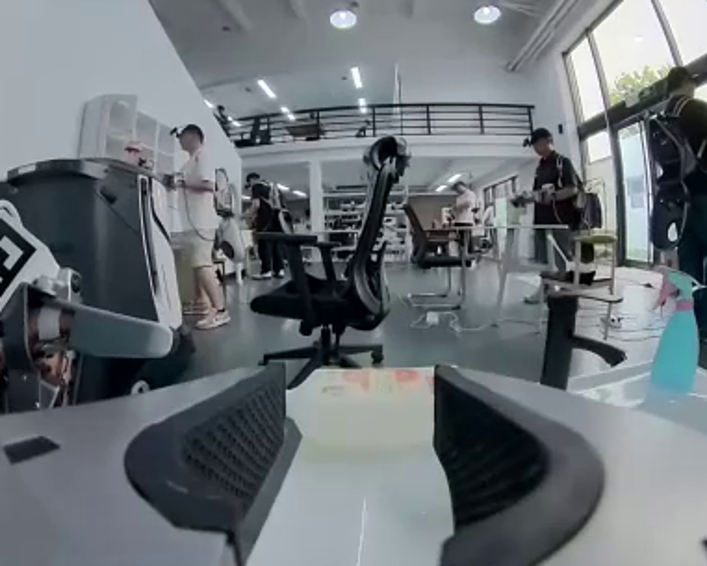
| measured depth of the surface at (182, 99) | 2.7m |
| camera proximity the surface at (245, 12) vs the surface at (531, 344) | the surface at (531, 344) |
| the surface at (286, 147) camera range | 5.8m |
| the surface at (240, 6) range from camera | 4.1m |
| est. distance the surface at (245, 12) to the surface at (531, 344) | 7.8m |
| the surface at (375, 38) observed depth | 4.9m |
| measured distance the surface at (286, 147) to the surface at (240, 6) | 3.5m |
